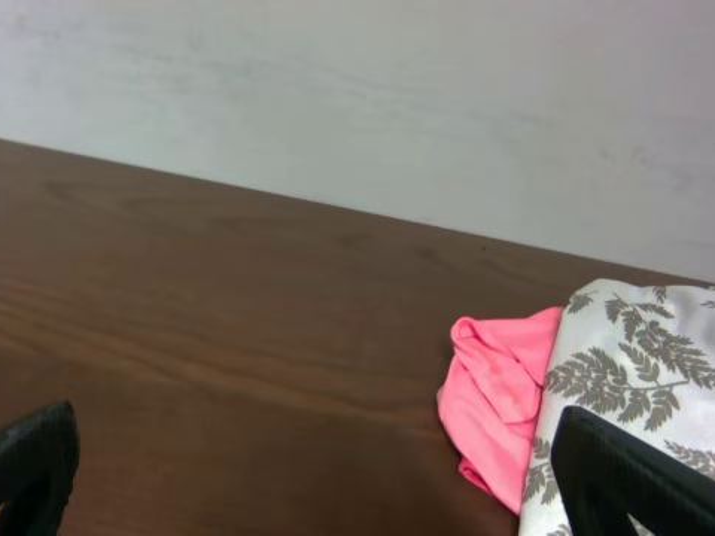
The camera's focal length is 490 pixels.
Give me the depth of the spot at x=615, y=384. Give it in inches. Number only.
12.3
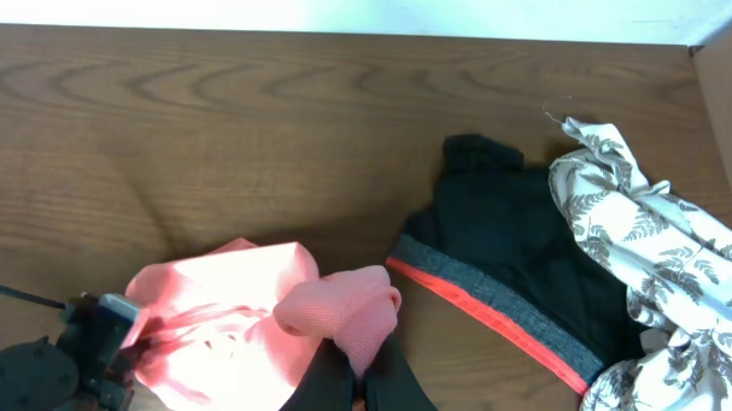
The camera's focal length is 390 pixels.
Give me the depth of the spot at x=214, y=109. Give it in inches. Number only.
22.2
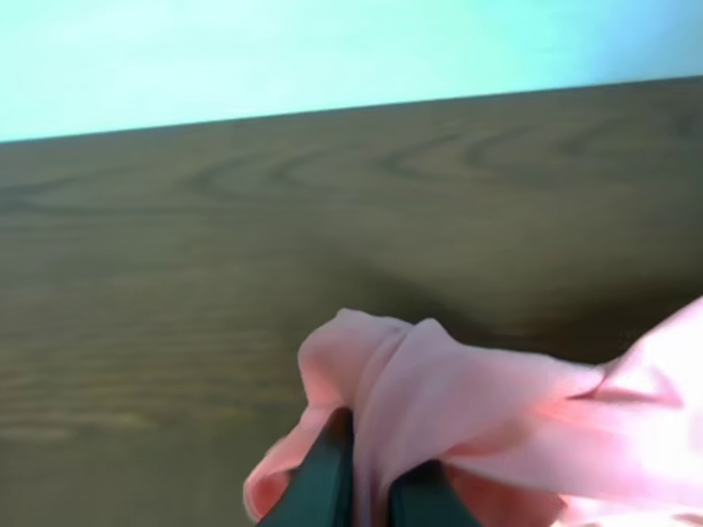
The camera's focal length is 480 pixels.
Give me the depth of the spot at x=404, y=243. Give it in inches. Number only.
17.2
